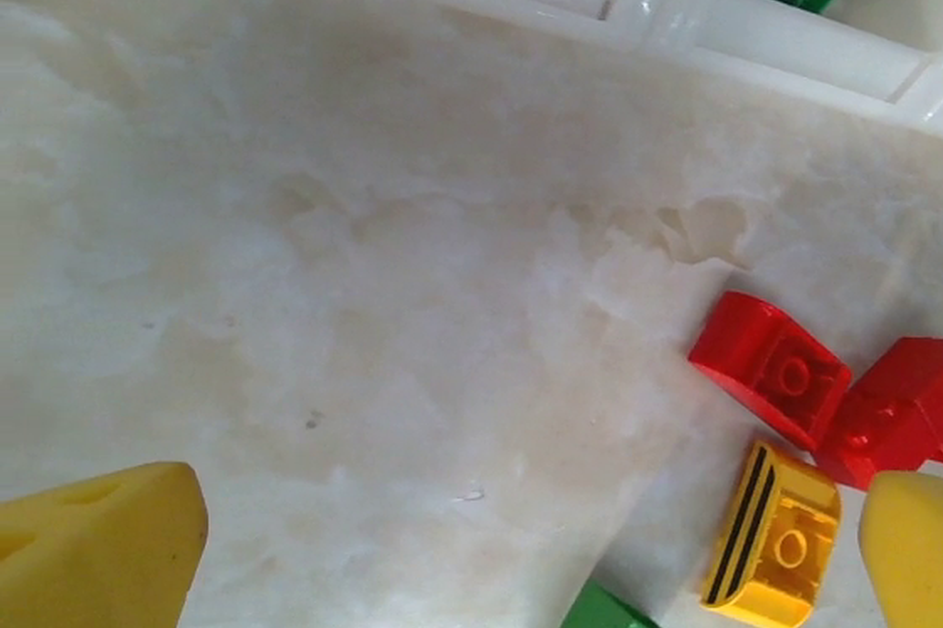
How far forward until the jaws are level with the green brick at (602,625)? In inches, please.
2.7 in
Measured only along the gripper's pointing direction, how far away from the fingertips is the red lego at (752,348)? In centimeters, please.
12.7 cm
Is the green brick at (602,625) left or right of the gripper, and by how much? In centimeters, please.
Right: 2.3 cm
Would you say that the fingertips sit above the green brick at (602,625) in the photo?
Yes
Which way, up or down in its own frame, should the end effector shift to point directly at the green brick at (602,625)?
Down
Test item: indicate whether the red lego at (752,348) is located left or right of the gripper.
Right
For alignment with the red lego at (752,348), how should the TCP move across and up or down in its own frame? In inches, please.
Right: 3.1 in / down: 2.3 in
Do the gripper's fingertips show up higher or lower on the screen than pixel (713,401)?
Lower
